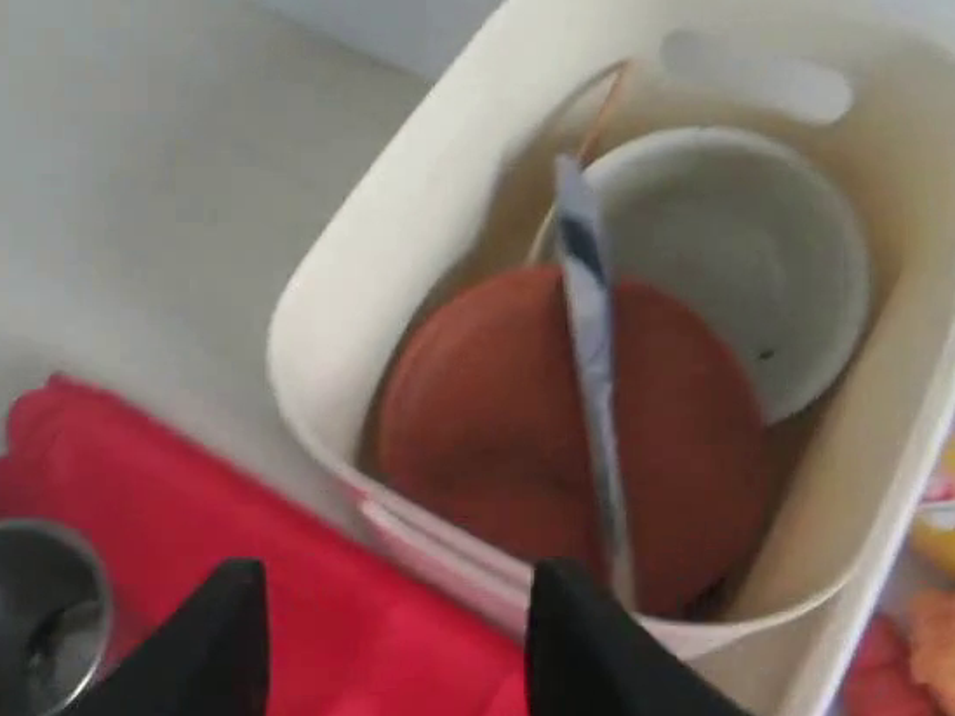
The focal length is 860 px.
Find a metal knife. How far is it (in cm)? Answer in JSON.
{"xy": [595, 365], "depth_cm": 33.2}
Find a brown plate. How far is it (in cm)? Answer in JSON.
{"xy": [536, 435], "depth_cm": 34.9}
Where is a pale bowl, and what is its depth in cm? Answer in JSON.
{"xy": [748, 259], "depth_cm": 37.1}
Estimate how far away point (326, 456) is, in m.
0.249
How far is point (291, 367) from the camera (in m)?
0.270
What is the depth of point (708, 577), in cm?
30.9
